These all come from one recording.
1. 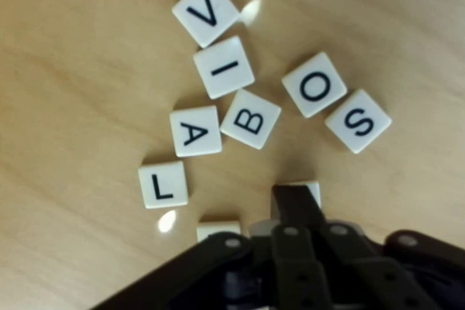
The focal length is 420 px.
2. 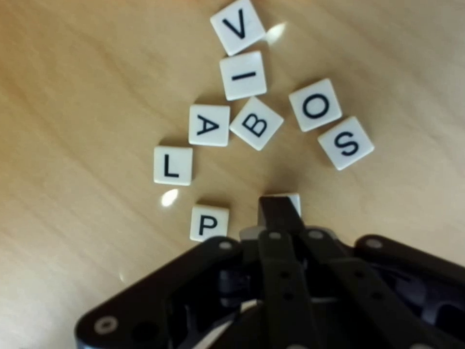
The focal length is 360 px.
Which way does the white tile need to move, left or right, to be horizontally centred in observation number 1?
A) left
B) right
A
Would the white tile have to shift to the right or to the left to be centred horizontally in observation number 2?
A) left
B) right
A
